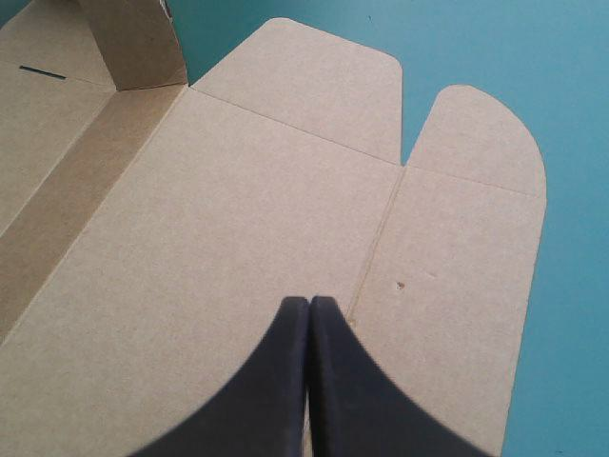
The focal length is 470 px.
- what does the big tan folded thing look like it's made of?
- brown cardboard
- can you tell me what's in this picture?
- an opened-out brown cardboard box with creased flaps lies on a teal surface, with a dark gripper poking in from the bottom.
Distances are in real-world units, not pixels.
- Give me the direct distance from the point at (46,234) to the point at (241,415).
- about 338 millimeters
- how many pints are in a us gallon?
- there are 8 pints in a us gallon.
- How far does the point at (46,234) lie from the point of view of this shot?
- about 354 millimeters
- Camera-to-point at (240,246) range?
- about 333 millimeters
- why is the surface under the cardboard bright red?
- it's not red, it's teal
